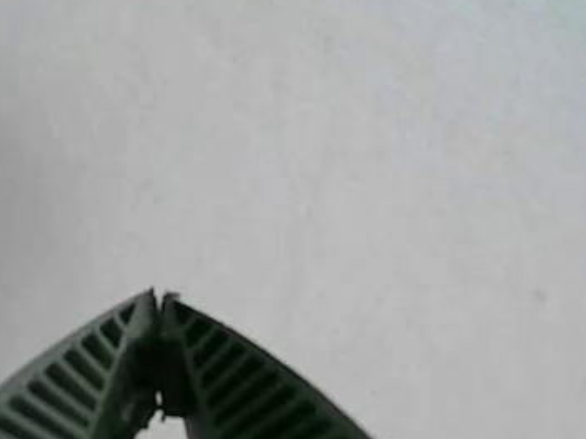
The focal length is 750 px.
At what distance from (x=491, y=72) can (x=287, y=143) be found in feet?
0.277

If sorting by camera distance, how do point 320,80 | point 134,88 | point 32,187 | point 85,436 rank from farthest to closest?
point 320,80 → point 134,88 → point 32,187 → point 85,436

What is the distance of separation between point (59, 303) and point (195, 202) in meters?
0.044

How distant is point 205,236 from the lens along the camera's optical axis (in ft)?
0.622

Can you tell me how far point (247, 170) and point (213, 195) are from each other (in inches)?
0.50

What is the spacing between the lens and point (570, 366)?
0.757 feet

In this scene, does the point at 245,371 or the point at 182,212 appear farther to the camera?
the point at 182,212

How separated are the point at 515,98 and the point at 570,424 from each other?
101mm

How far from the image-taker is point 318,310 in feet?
0.651

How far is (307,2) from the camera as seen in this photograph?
0.228 meters

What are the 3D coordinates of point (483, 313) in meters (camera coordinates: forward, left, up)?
(0.223, -0.053, -0.026)

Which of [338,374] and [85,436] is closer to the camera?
[85,436]

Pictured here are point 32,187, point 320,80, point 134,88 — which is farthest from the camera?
point 320,80

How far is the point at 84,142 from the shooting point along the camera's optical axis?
0.182 meters

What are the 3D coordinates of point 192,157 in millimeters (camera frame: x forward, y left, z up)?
(194, 26, 16)

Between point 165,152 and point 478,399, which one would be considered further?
point 478,399

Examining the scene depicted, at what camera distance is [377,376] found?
20.1 centimetres

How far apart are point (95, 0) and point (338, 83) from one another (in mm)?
75

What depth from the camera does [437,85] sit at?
9.51 inches

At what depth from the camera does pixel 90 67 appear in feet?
0.618

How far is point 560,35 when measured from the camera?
275 millimetres

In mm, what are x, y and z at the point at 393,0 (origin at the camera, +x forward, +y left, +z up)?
(245, -32, 71)
